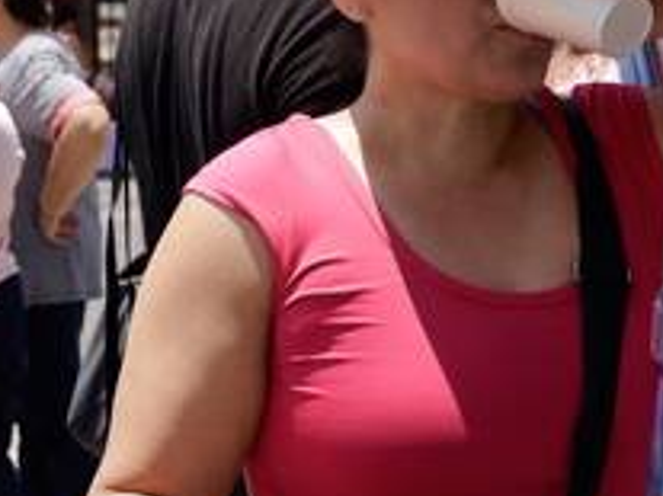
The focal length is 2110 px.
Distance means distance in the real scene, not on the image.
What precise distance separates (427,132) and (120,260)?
2028 mm

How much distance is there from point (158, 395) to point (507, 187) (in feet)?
1.36

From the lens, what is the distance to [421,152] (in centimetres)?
212

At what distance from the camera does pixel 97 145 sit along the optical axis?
20.9ft

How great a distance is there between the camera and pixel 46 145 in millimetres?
6480

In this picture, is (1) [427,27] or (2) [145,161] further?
(2) [145,161]

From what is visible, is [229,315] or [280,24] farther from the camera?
[280,24]

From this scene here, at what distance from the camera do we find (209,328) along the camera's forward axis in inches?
80.1

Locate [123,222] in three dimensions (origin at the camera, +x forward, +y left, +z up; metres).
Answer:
(4.06, 0.40, 0.05)

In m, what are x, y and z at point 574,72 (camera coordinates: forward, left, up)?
(3.88, -0.45, 0.32)

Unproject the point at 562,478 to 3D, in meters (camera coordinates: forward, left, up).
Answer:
(2.04, -0.22, -0.22)

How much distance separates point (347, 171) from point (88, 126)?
434 centimetres

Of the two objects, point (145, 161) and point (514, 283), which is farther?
point (145, 161)

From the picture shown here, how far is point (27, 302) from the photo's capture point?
257 inches

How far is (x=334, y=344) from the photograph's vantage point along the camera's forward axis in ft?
6.61

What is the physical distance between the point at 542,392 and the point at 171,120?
1618mm

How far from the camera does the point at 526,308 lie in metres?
2.04

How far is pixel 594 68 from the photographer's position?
12.5ft

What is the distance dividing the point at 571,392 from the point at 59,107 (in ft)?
14.9

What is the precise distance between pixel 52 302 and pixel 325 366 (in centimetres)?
463

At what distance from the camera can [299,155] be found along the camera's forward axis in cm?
211
